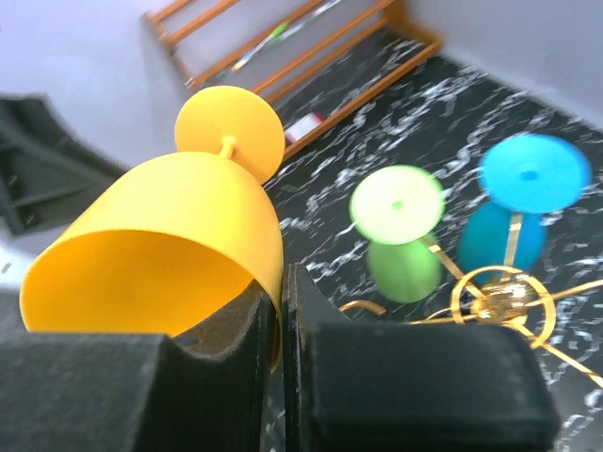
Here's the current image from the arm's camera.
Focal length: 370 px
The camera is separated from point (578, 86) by 617 millimeters.
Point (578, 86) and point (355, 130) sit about 384 millimeters from each other.
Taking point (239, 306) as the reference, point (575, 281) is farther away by 423 millimeters.
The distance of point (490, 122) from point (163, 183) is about 703 millimeters.
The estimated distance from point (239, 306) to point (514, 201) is 267 millimeters.
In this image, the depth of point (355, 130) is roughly 758 millimeters.
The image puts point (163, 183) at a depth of 123 millimeters.
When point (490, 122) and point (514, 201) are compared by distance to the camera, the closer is point (514, 201).
